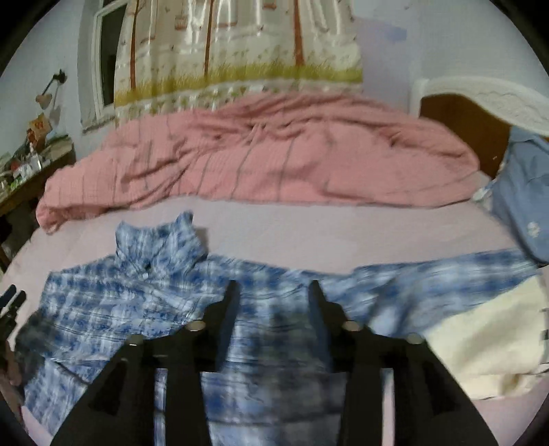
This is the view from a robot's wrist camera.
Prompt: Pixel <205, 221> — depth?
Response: It's 45.1 cm away.

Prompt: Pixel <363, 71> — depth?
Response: It's 83.3 cm away.

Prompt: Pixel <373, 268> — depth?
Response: It's 30.0 cm away.

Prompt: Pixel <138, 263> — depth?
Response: It's 32.5 cm away.

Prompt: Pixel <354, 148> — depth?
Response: It's 48.5 cm away.

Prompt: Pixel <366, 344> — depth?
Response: It's 6.4 cm away.

